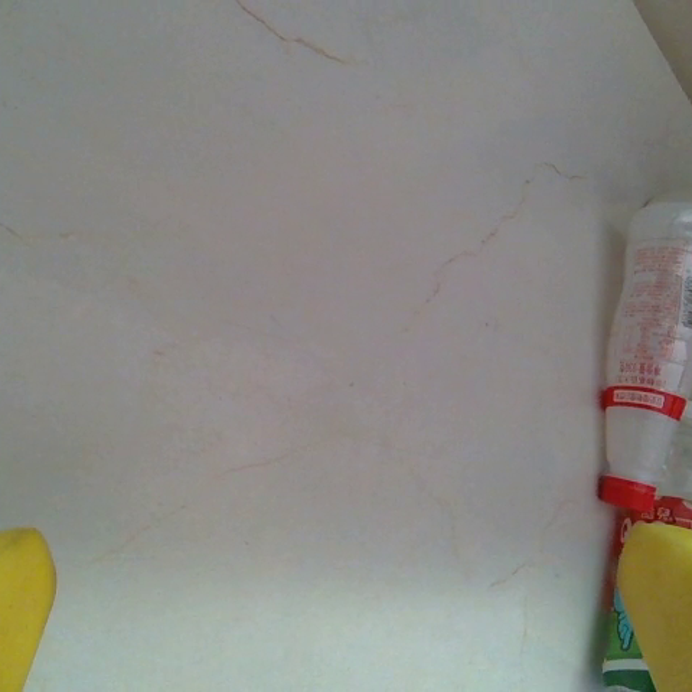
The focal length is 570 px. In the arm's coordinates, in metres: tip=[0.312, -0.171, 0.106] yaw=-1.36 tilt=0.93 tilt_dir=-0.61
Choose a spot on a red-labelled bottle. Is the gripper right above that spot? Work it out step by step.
Red-labelled bottle: pixel (653, 339)
Spot straight below the gripper: (109, 503)
Error right in the picture ≈ 0.327 m
Error up in the picture ≈ 0.070 m
Picture right, in the arm's axes = (cos(yaw), sin(yaw)) = (cos(-1.36), sin(-1.36)) = (0.209, -0.978)
Picture up, in the arm's axes = (-sin(yaw), cos(yaw)) = (0.978, 0.209)
Move = error right × picture right + error up × picture up = 0.327 × (0.209, -0.978) + 0.070 × (0.978, 0.209) = (0.137, -0.305) m
New position = tip + move = (0.312, -0.171) + (0.137, -0.305) = (0.449, -0.476) m
Length of the move = √(0.137² + (-0.305)²) = 0.334 m
Lined up (within 0.02 m)? 0.334 ≥ 0.02, so no
